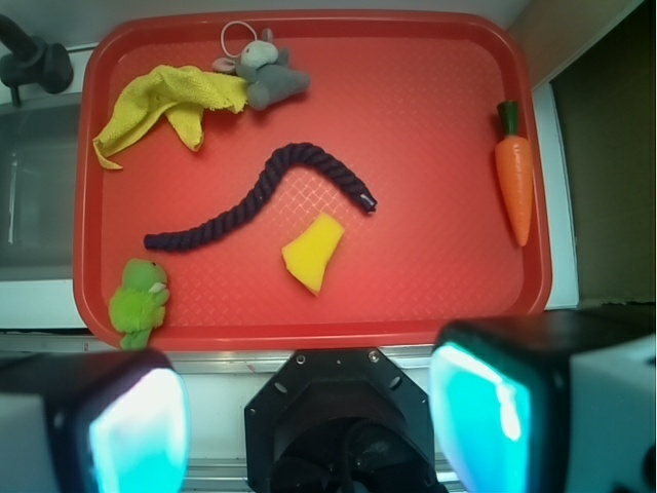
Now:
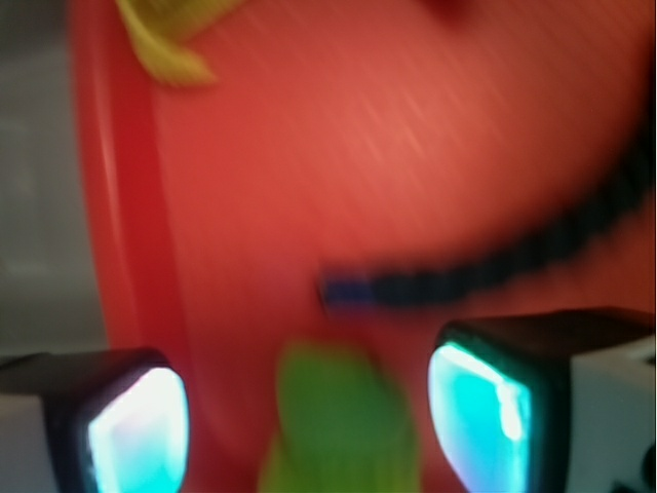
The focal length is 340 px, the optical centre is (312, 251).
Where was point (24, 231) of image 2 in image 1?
[25, 233]
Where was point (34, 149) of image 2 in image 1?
[36, 199]
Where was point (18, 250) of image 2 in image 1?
[21, 241]
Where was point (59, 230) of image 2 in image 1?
[41, 233]
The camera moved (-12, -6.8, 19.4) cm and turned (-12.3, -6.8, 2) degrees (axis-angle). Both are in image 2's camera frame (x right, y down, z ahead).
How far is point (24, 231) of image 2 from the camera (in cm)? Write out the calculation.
Same point in image 1: (25, 233)
Lens distortion: too large to triangulate
Depth ≈ 13.4 cm
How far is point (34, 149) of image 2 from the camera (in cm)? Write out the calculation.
Same point in image 1: (36, 199)
Lens distortion: too large to triangulate
Depth ≈ 12.8 cm
